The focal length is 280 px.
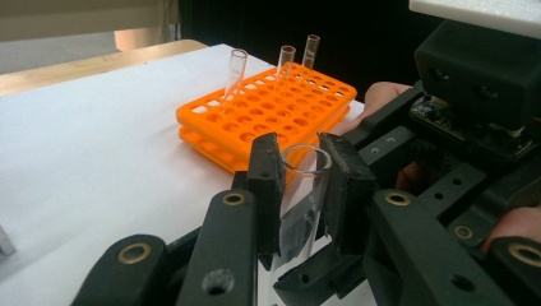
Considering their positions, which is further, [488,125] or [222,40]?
[222,40]

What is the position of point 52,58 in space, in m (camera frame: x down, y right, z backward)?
(-0.628, -1.434, -1.813)

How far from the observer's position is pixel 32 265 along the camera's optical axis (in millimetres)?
190

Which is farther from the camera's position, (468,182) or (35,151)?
(35,151)

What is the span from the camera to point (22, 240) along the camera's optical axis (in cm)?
20.2

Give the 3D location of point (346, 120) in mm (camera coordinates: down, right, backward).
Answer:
(-49, 115, -419)

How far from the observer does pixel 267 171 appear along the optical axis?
82mm

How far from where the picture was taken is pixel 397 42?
902 mm

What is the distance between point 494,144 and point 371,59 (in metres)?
0.964

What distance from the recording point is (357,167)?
0.270 feet

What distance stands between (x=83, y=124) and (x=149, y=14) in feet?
5.259

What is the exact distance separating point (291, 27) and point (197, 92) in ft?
2.816

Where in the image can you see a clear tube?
(303, 191)

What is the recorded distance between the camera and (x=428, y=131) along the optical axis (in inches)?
4.98

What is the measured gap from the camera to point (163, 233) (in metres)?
0.227

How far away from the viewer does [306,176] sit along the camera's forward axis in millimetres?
85

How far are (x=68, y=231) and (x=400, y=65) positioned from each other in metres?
0.992

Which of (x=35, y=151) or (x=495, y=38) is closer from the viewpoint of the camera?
(x=495, y=38)
